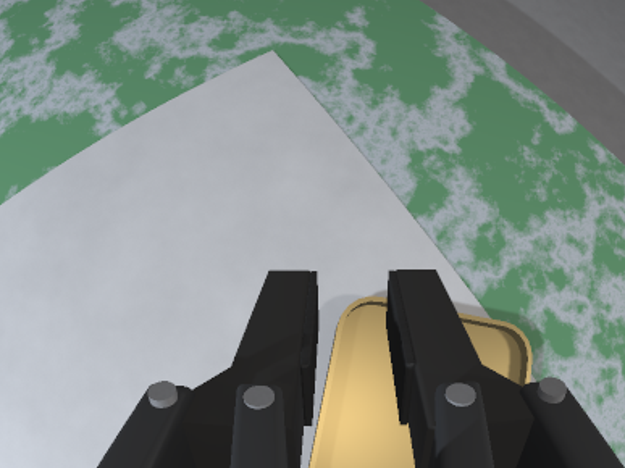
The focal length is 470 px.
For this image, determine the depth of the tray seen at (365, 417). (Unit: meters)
Roughly 0.321 meters.

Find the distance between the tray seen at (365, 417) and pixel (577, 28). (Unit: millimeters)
That's roughly 2050 millimeters.

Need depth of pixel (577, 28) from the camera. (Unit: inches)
Roughly 66.6 inches from the viewpoint.

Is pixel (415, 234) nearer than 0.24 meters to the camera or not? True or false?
False.

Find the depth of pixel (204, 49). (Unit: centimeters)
The camera is 45.0 centimeters from pixel (204, 49).

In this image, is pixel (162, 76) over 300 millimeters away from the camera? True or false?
True.

